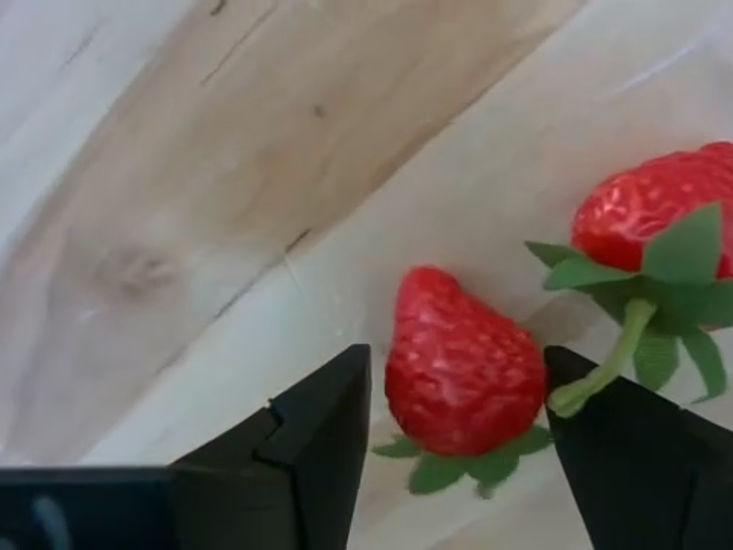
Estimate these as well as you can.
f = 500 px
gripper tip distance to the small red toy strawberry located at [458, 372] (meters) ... 0.023
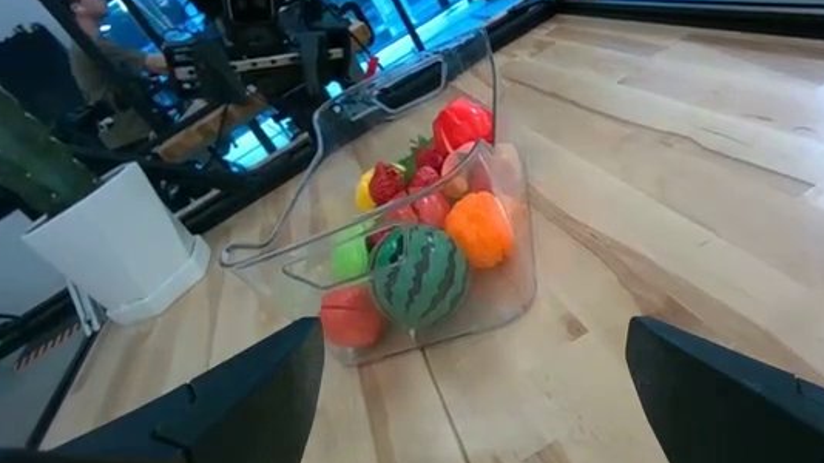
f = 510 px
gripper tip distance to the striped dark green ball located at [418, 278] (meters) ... 0.180
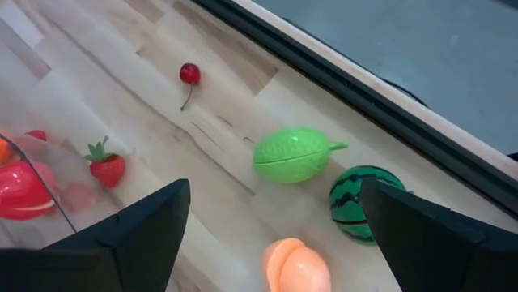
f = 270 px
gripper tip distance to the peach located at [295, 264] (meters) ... 0.121
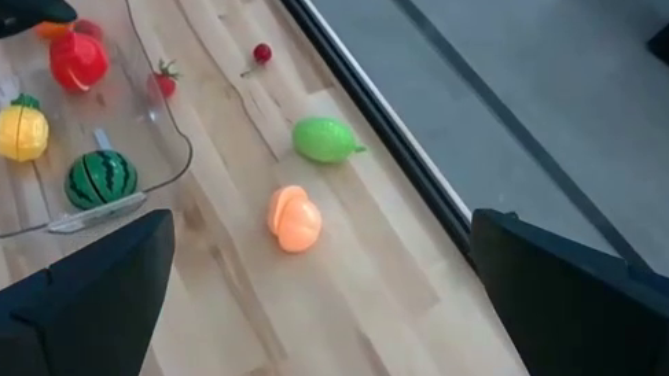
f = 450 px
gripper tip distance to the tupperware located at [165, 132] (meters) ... 0.415
